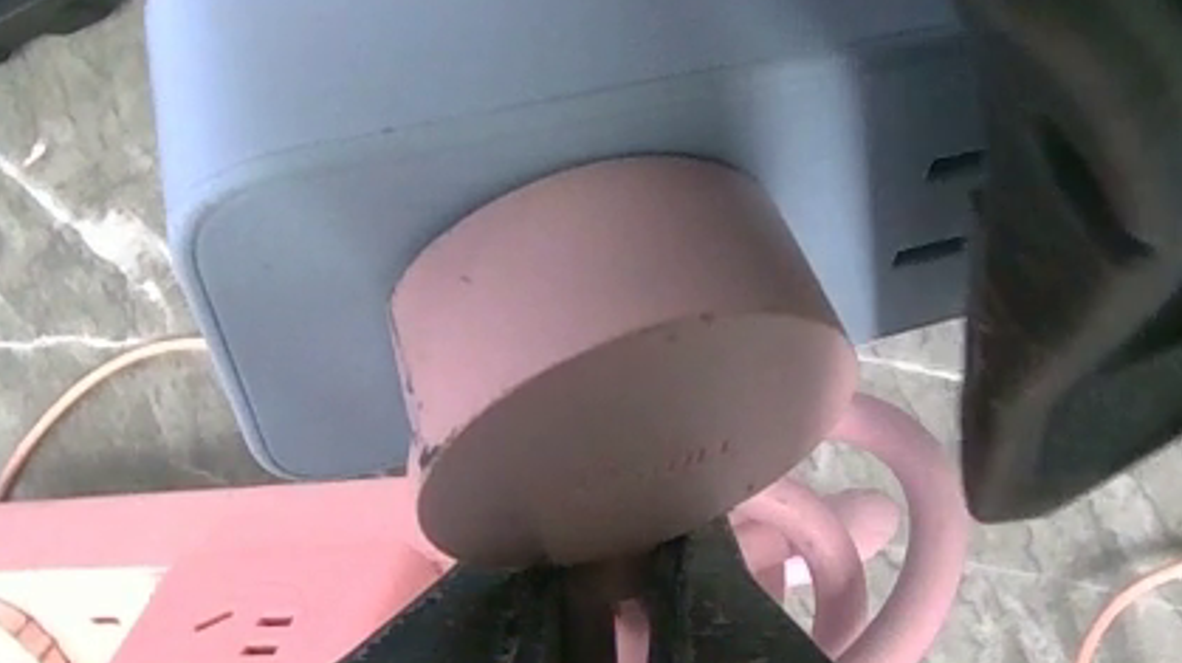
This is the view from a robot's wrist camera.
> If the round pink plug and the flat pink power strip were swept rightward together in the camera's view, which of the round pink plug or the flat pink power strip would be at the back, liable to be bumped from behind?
the flat pink power strip
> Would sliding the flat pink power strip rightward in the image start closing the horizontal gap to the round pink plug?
yes
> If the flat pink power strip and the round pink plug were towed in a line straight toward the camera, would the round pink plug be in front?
yes
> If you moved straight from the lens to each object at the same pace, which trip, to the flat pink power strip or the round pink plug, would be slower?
the flat pink power strip
